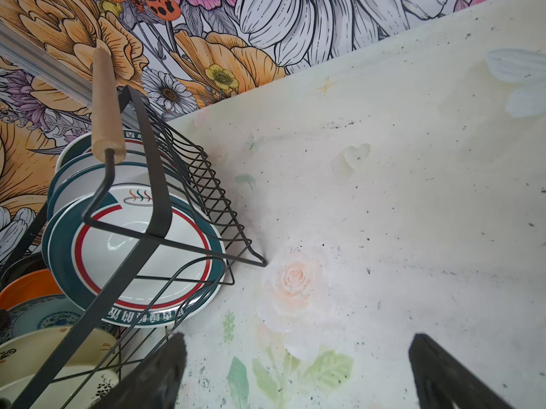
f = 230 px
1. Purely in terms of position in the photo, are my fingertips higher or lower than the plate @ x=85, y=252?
lower
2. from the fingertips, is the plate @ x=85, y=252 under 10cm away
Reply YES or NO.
NO
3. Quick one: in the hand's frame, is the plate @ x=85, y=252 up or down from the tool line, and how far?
down by 6.5cm
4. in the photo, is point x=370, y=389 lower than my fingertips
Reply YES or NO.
YES
